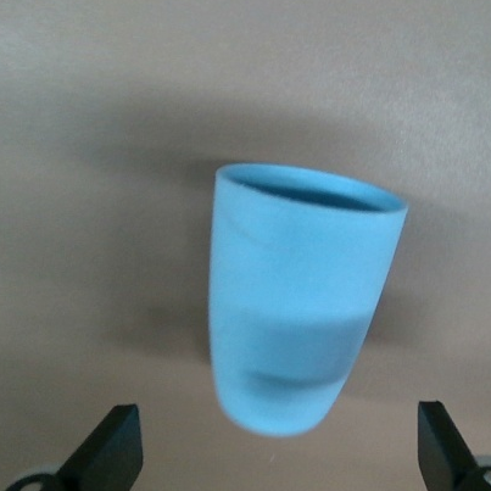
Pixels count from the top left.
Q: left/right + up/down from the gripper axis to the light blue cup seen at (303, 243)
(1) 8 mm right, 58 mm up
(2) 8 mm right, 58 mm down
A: 1
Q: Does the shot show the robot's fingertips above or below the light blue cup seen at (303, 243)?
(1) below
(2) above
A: 1
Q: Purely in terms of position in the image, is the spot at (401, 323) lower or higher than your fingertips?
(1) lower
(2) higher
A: 2
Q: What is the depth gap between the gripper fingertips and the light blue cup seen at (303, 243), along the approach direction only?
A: 9 mm
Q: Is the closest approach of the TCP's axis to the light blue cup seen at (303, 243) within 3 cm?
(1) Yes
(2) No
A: 2
